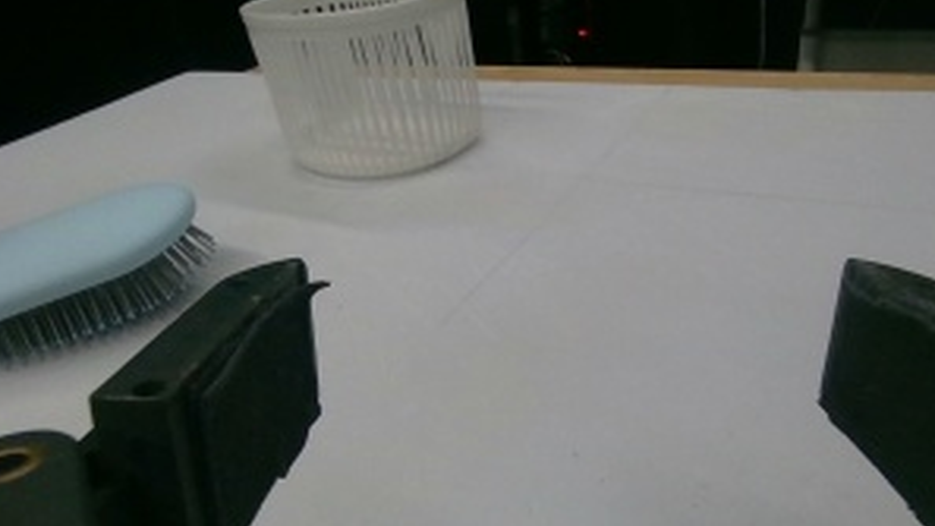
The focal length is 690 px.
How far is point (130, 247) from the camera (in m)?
0.278
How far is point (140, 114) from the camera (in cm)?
58.1
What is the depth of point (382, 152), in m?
0.382
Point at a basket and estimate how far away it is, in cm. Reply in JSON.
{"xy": [360, 39], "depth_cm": 34.3}
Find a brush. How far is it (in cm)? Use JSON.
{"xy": [86, 269], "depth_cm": 27.4}
